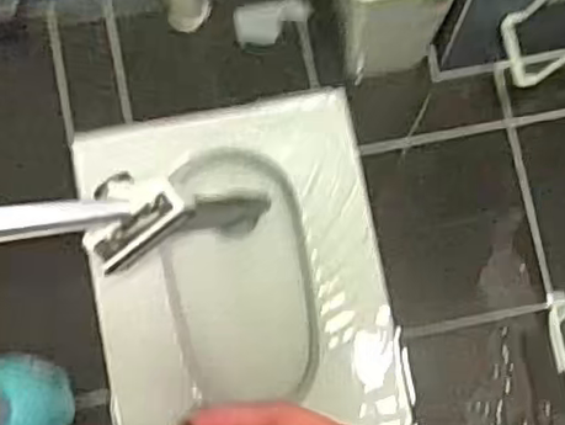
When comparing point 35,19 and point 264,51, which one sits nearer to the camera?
point 35,19

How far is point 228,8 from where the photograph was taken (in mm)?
1447

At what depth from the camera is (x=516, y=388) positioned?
1.21 metres

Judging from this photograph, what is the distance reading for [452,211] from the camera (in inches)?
50.94

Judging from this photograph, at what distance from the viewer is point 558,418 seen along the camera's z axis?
3.914 ft

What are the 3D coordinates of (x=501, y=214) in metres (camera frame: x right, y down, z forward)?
(0.349, 0.004, 1.256)

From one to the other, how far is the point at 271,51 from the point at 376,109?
8.71 inches

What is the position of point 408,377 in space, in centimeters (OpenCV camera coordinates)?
(19.6, 25.7, 123.0)

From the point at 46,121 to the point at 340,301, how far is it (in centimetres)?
54.1

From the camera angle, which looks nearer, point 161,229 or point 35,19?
point 161,229

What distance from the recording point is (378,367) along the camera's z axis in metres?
1.23

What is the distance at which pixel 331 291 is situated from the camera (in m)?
1.27

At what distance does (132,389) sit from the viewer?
1229mm

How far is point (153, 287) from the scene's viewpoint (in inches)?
48.93

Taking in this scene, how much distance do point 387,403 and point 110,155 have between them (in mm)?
579

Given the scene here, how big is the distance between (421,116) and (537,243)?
14.68 inches

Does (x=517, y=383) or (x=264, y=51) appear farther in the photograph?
(x=264, y=51)

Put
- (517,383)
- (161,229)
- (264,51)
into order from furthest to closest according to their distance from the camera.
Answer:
1. (264,51)
2. (517,383)
3. (161,229)

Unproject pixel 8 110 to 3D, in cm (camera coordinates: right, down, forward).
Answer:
(-42.2, -15.7, 131.2)

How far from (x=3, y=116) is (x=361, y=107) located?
2.019 ft

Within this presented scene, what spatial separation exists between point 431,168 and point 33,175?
2.042ft

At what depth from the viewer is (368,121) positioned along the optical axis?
1520 millimetres

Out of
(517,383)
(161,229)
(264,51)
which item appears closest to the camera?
(161,229)
